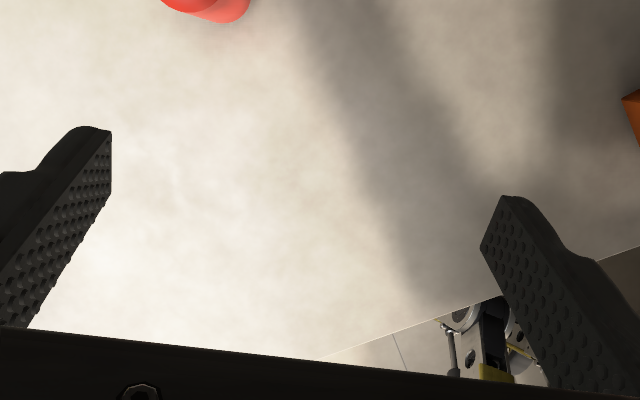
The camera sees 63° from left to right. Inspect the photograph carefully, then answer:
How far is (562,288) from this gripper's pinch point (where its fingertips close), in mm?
71

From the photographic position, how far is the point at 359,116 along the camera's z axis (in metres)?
0.49

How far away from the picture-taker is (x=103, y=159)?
0.13m

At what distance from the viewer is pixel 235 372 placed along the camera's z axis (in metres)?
0.06

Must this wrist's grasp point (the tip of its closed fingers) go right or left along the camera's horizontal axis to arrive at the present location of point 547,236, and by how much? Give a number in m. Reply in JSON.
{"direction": "right", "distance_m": 0.062}

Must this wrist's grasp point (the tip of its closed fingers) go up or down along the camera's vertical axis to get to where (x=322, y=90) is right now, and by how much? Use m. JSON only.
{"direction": "up", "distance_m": 0.098}

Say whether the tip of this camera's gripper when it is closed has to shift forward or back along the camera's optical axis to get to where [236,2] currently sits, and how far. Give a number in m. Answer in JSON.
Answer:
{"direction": "forward", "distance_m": 0.244}

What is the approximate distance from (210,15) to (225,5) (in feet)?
0.05

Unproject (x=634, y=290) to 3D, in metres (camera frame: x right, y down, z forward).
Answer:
(0.923, 0.266, 1.541)

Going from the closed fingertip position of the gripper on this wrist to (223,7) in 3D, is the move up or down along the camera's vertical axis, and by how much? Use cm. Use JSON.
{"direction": "up", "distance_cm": 13.4}

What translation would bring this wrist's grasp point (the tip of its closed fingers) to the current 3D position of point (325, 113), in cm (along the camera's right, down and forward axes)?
(0.8, -7.8, 33.3)

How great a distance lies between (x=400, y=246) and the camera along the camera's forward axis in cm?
52.2

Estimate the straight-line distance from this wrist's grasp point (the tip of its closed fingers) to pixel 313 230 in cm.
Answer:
36.5

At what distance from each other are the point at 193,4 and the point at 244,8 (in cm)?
11.9

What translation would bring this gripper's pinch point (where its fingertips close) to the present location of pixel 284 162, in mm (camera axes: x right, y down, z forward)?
(-31, -34, 345)

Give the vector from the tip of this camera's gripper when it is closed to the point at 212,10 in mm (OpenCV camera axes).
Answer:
(-70, -126, 203)

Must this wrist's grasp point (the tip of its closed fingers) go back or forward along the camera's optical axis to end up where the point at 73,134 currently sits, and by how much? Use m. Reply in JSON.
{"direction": "back", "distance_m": 0.020}

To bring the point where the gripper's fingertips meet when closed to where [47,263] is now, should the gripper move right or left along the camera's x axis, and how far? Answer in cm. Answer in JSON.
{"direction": "left", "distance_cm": 5.3}

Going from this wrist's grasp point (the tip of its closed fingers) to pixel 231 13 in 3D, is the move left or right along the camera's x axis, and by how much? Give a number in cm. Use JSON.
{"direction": "left", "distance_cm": 6.7}
